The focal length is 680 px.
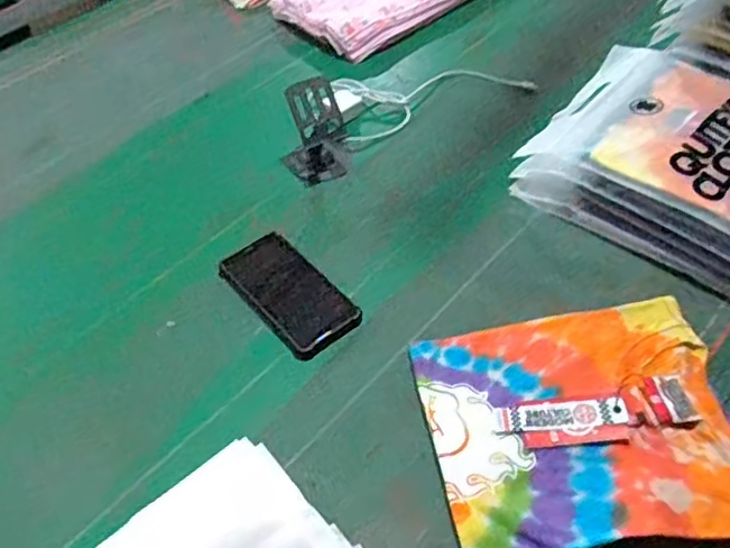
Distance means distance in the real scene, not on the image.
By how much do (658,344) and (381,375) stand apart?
0.261 meters

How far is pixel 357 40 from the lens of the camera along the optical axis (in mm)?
1006

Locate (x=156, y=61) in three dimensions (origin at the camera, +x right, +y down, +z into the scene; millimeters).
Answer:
(-339, -345, 1089)

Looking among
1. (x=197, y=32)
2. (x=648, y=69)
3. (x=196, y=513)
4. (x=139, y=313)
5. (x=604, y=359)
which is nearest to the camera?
(x=196, y=513)

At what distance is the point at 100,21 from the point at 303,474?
0.922 m

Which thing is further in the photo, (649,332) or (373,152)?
(373,152)

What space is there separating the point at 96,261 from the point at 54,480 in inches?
10.53

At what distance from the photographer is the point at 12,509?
1.935 feet

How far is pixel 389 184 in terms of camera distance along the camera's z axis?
0.840 metres

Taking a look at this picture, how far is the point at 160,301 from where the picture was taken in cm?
72.9

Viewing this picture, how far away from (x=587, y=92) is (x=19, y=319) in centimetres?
70.4

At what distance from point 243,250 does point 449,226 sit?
0.239 metres

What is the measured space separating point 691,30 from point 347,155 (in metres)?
0.450

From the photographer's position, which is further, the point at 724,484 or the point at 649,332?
the point at 649,332

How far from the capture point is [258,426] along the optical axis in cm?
63.4

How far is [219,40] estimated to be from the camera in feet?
3.625

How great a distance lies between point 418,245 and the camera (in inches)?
30.55

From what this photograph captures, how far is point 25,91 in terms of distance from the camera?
1.043 metres

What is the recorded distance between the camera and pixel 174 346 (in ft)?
2.273

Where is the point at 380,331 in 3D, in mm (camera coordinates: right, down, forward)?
(16, 58, 682)

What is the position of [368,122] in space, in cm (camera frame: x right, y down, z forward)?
(0.4, -20.3, 91.0)

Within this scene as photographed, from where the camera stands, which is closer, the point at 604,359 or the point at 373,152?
the point at 604,359

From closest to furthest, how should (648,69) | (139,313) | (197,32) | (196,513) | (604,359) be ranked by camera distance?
(196,513)
(604,359)
(139,313)
(648,69)
(197,32)
